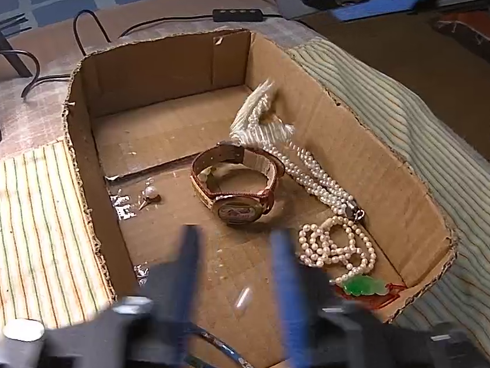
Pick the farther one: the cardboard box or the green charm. The cardboard box.
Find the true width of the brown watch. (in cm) 6.1 centimetres.
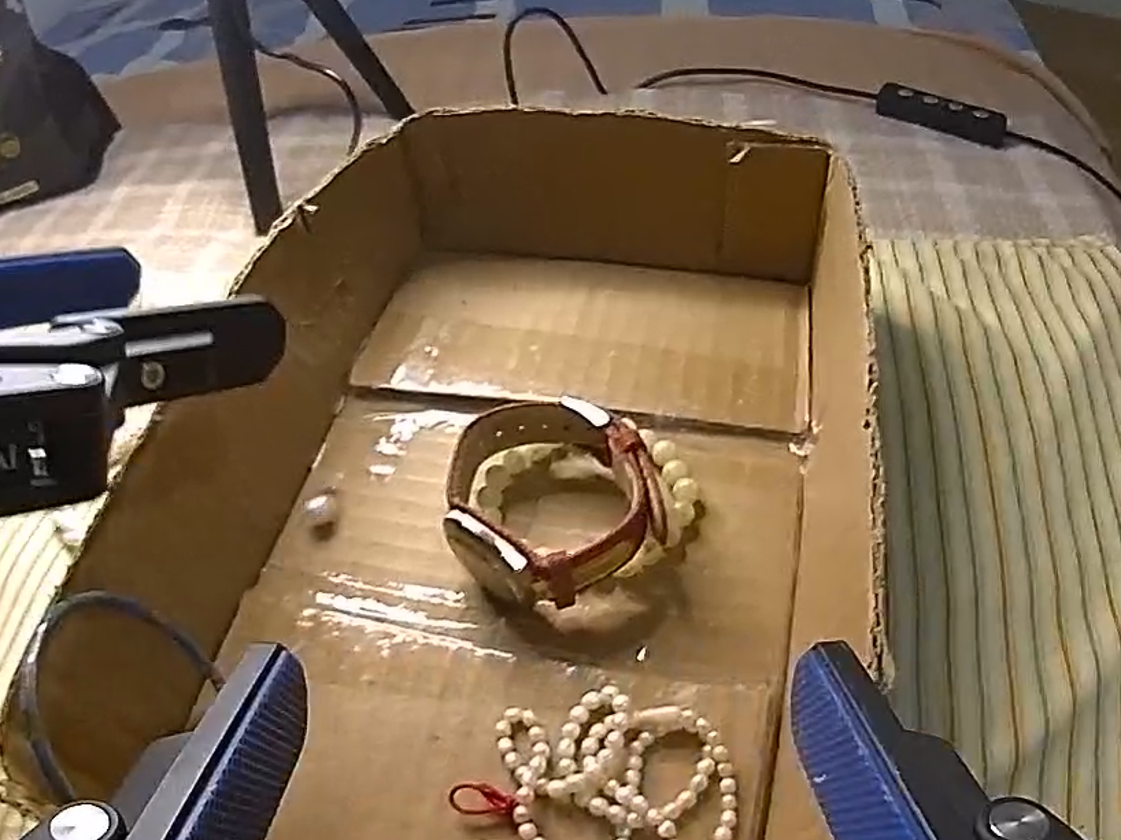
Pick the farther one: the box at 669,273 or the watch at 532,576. The box.
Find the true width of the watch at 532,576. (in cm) 5.9 centimetres.
